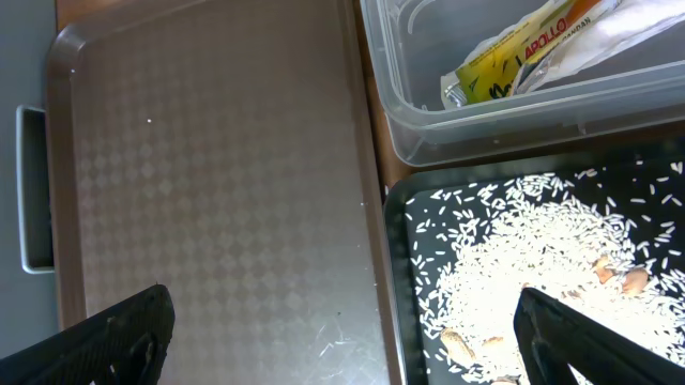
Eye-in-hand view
I need the approach-axis distance from the fingertips to the black tray located at (659, 153). Give it in cm. The black tray located at (659, 153): 12.9 centimeters.
Lateral offset direction of the black tray located at (659, 153) relative to the TCP: left or right? That's right.
Vertically, in the gripper's view, how far is the black tray located at (659, 153) from the jaws' center line? Give it in cm. Move 0.5 centimeters up.
